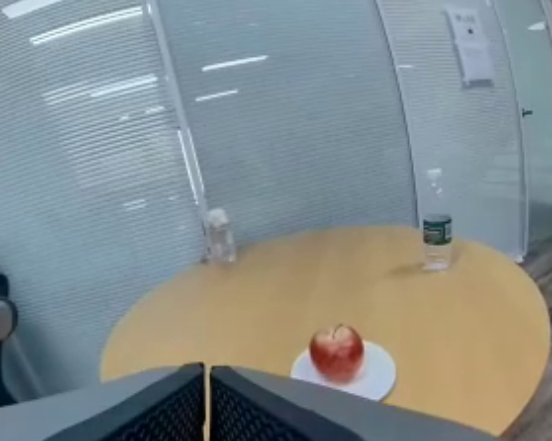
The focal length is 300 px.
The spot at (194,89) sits 1.104 m from the camera.
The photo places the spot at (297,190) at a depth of 1.309 m.
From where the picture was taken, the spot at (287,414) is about 0.071 m away.
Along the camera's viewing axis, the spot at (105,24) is 0.940 m out.
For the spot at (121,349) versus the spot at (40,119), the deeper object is the spot at (40,119).
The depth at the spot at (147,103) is 1.053 m.
